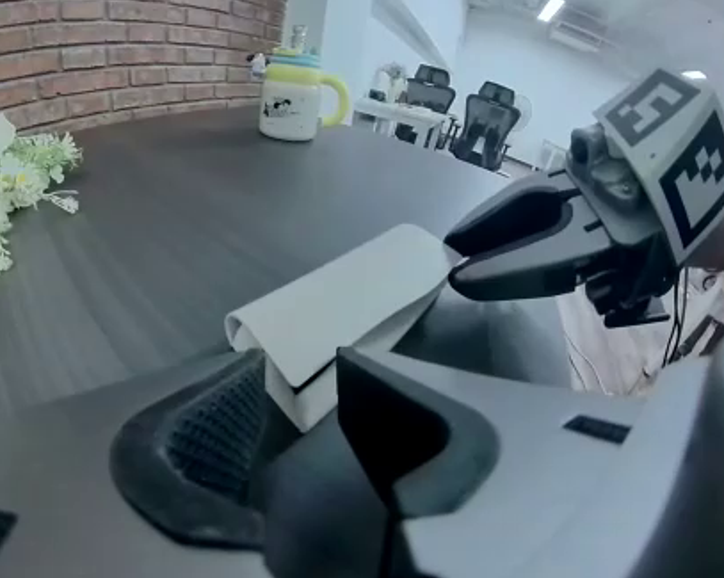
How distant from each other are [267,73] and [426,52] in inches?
131.96

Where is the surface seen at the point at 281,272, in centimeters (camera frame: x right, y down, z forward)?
(-5.8, -1.1, 19.1)

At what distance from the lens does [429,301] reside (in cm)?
19.3

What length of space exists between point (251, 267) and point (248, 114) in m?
0.60

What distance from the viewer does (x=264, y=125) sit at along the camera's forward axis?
16.28 inches

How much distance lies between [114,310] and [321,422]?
0.14 metres

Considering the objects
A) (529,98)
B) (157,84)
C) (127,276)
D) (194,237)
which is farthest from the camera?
(529,98)

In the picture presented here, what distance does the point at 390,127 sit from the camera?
2.35 meters

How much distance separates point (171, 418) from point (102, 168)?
0.37 m

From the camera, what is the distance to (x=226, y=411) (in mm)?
76

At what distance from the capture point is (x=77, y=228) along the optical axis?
0.474 feet

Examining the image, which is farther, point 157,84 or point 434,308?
point 157,84

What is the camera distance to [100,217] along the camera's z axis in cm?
16.2

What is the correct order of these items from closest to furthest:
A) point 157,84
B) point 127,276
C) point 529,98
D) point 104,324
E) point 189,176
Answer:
1. point 104,324
2. point 127,276
3. point 189,176
4. point 157,84
5. point 529,98

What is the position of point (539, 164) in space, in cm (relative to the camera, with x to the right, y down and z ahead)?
(384.9, -234.0, 495.7)

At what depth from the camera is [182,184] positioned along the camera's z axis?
238 mm

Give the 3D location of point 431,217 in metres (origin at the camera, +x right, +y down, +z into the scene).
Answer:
(0.087, -0.084, 0.326)

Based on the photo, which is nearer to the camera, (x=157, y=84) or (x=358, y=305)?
(x=358, y=305)

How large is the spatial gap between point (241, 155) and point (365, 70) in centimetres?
175.2

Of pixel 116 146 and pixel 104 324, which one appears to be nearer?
pixel 104 324

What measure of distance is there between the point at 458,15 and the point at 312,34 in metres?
4.12

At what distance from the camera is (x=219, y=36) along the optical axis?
1.677 ft

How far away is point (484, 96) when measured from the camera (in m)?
2.01
